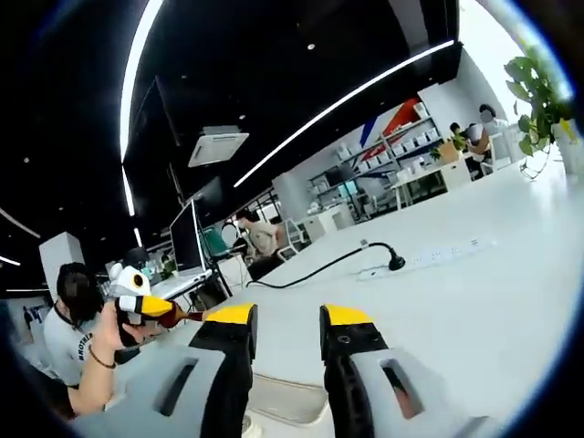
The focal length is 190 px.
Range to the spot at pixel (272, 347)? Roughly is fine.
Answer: The depth is 26 centimeters.
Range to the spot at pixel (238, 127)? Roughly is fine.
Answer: The depth is 328 centimeters.
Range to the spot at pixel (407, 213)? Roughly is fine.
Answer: The depth is 69 centimeters.
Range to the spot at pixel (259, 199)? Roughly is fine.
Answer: The depth is 623 centimeters.
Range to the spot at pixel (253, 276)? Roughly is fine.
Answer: The depth is 234 centimeters.
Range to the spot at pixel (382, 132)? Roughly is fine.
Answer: The depth is 430 centimeters.
